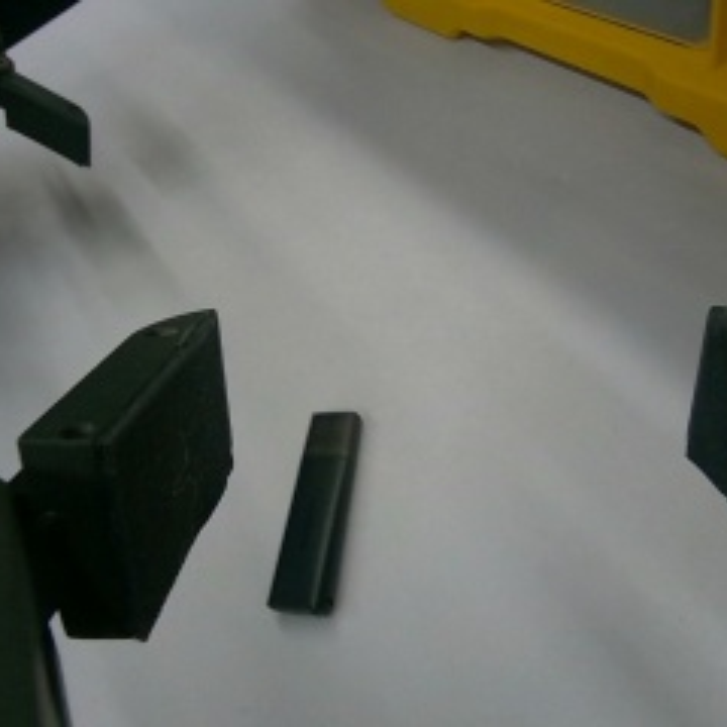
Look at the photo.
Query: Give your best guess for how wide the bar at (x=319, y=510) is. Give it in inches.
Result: 0.6 in
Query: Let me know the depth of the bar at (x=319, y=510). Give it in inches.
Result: 7.5 in
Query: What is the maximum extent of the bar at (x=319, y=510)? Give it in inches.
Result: 2.3 in
